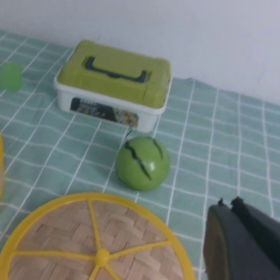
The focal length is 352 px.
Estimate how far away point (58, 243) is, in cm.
41.0
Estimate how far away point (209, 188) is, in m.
0.548
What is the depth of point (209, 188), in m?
0.547
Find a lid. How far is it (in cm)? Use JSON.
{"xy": [65, 237], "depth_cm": 41.7}
